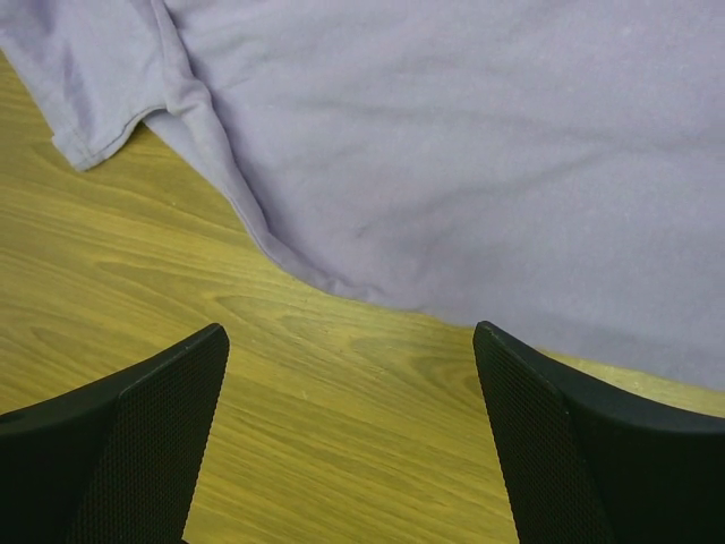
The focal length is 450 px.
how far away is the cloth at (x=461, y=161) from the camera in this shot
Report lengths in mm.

~216 millimeters.

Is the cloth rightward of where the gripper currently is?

Yes.

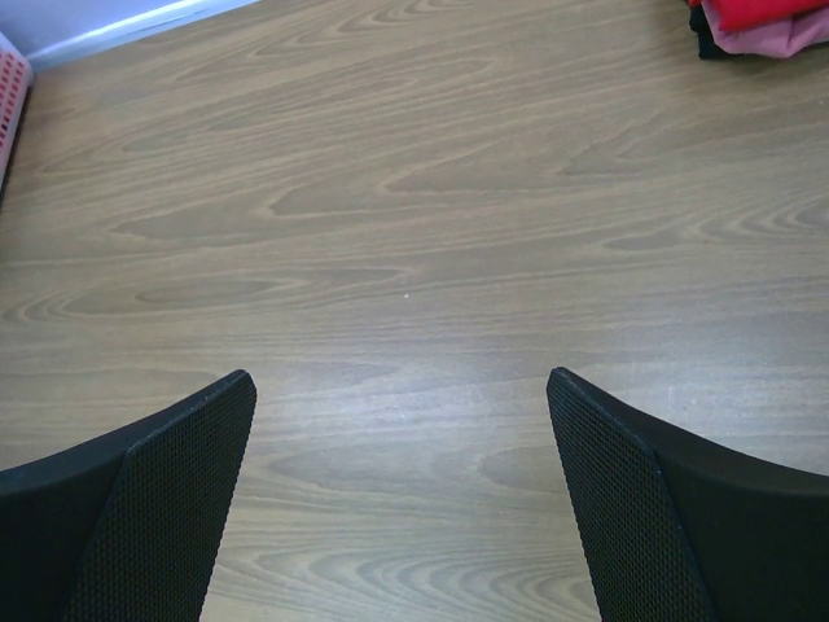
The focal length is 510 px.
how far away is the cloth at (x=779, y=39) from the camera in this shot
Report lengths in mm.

~289 millimeters.

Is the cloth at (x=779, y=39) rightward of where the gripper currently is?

Yes.

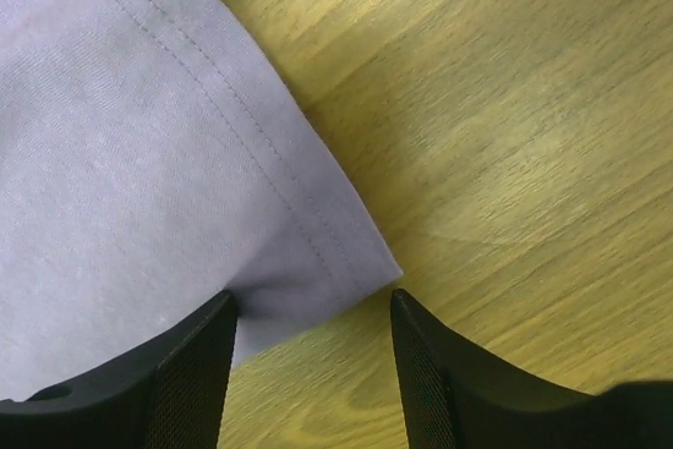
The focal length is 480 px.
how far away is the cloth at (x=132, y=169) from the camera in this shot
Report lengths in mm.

~139 millimeters.

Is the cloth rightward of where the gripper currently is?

No.

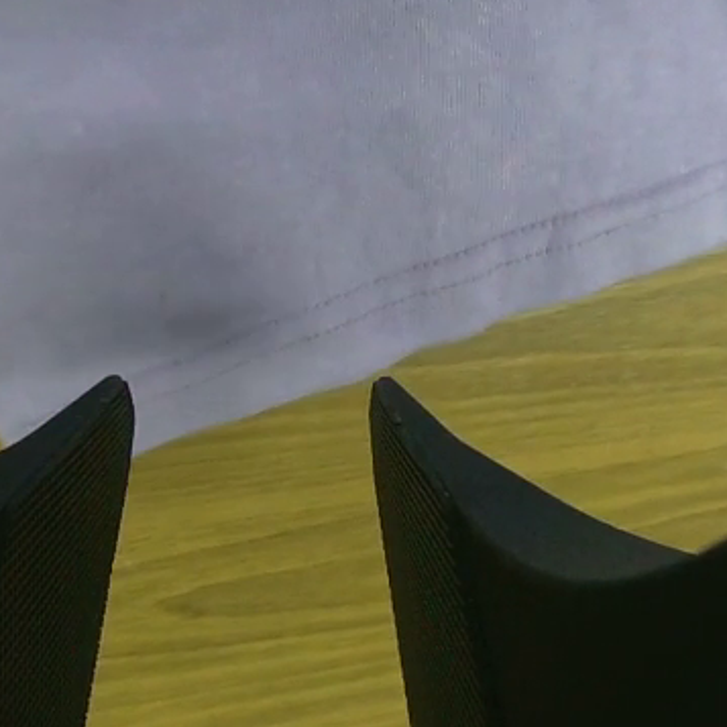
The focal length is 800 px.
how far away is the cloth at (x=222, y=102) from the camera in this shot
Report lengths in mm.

~156 millimeters.

